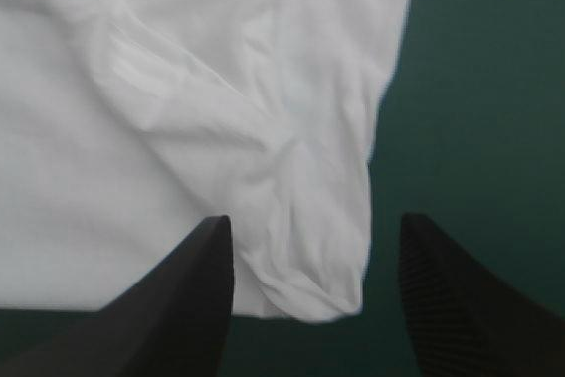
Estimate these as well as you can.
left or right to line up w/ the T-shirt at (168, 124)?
Left.
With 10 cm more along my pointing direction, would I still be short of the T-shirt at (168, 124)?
Yep.
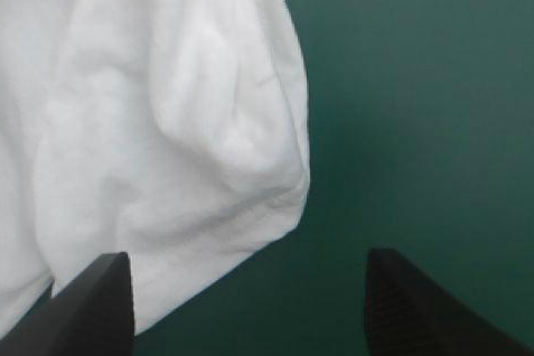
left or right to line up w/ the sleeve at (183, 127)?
Left.
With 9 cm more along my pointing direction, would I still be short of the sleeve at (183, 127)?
Nope.
